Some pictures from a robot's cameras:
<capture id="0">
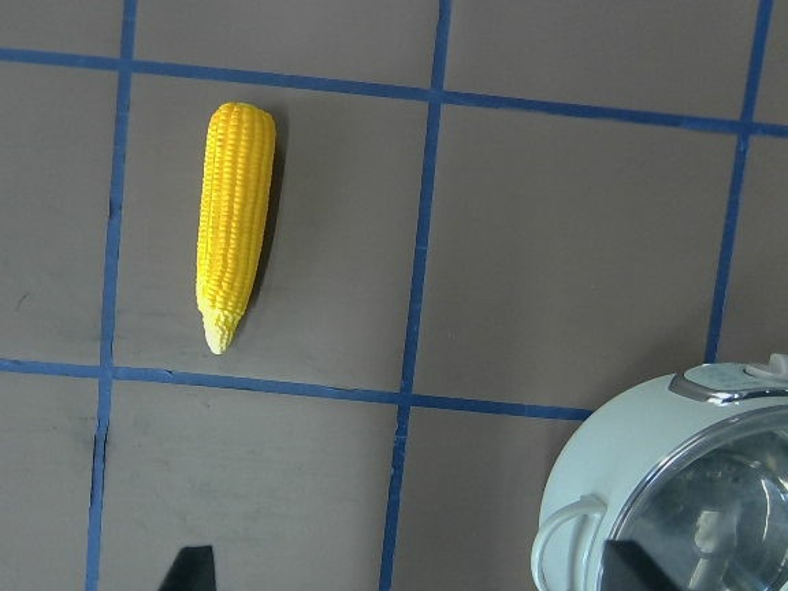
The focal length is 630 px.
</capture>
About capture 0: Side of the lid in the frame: right.
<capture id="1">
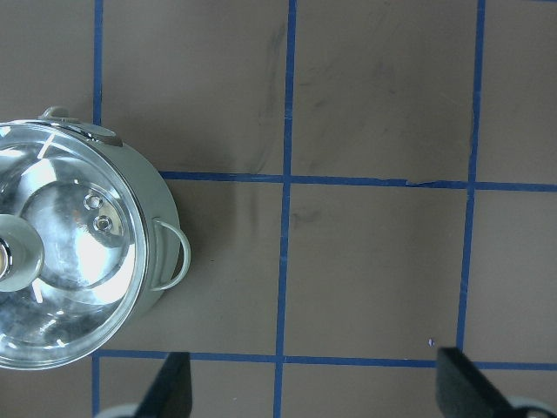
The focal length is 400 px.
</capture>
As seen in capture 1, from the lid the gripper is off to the right.
